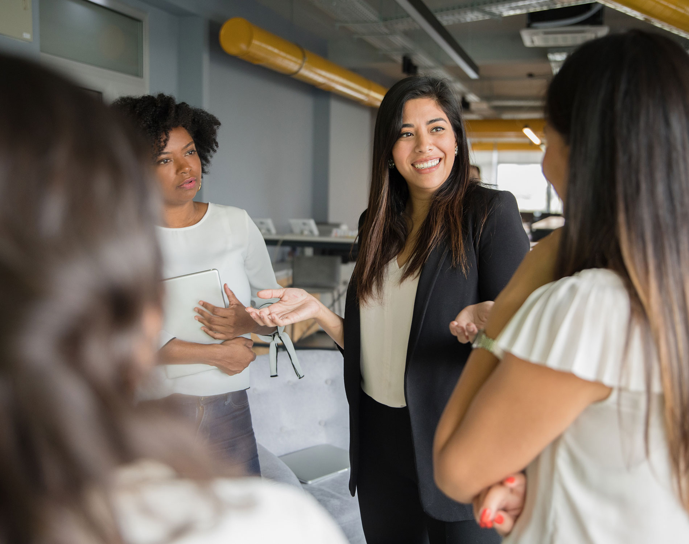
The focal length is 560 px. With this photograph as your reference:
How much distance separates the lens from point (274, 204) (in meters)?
7.53

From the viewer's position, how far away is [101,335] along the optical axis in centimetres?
39

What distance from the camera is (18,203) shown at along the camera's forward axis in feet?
1.21

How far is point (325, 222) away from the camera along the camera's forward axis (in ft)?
26.6

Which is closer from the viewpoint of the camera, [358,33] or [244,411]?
[244,411]

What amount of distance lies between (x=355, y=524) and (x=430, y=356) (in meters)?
1.03

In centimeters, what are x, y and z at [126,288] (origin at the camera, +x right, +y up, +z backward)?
(-16, -1, -40)

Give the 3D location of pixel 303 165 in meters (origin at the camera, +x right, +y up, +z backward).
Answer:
(-0.61, 1.59, -8.30)

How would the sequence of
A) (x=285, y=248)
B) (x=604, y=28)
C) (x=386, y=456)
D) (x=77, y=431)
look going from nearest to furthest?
1. (x=77, y=431)
2. (x=386, y=456)
3. (x=604, y=28)
4. (x=285, y=248)

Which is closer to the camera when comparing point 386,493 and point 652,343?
point 652,343

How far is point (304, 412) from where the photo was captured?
2.46 meters

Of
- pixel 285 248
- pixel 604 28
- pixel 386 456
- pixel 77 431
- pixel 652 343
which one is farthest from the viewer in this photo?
pixel 285 248

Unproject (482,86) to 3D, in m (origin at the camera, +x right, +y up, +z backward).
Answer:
(2.97, 3.98, -11.96)

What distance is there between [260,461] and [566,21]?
552 centimetres

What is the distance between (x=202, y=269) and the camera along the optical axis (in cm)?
157

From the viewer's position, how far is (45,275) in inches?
14.4

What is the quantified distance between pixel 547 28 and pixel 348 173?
13.8 ft

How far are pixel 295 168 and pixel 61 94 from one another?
25.4 ft

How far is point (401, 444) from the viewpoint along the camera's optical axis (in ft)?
4.58

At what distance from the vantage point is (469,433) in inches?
29.6

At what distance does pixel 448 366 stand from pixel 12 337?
112cm

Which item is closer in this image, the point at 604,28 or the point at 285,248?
the point at 604,28

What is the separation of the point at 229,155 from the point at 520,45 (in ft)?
15.2
